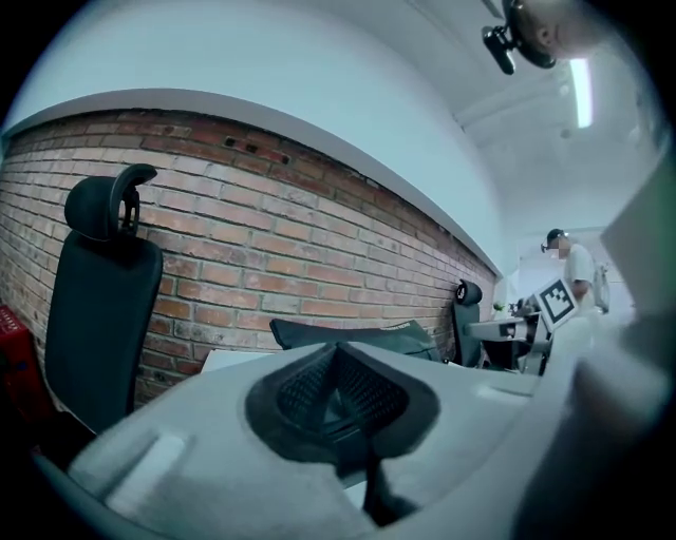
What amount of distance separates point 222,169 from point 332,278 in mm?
498

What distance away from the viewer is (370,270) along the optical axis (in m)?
0.62

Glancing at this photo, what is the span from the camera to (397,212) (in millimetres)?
707

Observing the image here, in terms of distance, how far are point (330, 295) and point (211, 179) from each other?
0.53m

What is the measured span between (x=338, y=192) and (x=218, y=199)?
1.310 feet

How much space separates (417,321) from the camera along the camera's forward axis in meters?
0.79

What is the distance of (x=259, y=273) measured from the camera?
1.419ft

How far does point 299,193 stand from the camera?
1.602 ft

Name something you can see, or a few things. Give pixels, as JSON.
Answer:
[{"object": "black webbing strap", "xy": [372, 490]}]

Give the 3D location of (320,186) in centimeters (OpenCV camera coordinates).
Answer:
(-5.9, -28.7, 52.3)

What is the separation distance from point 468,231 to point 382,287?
752 mm

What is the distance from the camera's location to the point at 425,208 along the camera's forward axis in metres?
0.70

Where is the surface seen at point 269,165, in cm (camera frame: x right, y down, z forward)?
(-21.6, -33.0, 43.8)

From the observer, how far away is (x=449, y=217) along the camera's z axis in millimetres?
721

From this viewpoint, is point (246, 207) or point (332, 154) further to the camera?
point (332, 154)

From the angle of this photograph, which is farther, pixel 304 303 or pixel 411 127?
pixel 411 127

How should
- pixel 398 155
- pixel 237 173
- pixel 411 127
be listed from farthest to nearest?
pixel 411 127 → pixel 398 155 → pixel 237 173

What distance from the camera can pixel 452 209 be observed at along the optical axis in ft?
2.41
